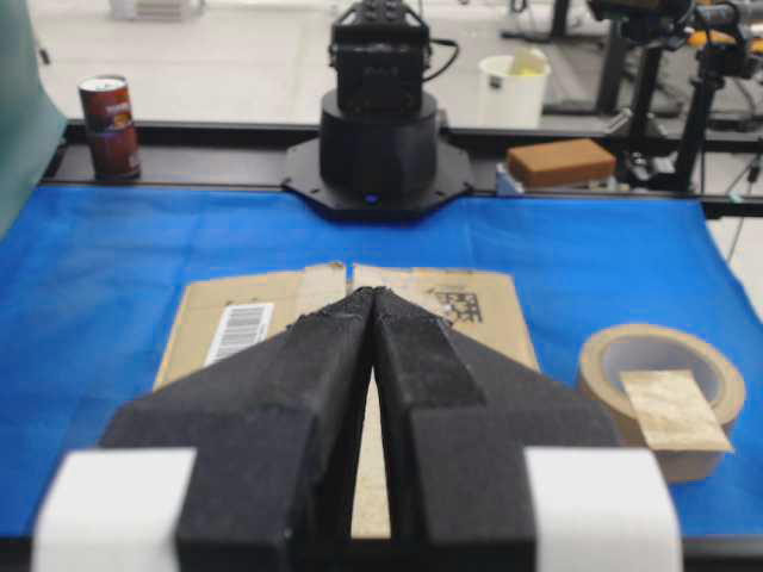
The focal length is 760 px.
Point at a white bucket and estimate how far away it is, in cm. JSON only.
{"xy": [516, 89], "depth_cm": 279.6}
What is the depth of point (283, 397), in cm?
7.9
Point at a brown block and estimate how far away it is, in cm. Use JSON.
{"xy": [562, 162], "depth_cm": 83.2}
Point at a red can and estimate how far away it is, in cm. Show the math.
Pixel: (109, 125)
Edge pixels: (101, 77), (119, 181)
Size in the image = √((119 - 101)² + (181 - 77)²) = 106 px
True size ≈ 11.7 cm
Depth = focal length × true size / size in the image = 760 × 11.7 / 106 = 83.9 cm
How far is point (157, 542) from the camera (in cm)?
6.2
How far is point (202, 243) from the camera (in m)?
0.73
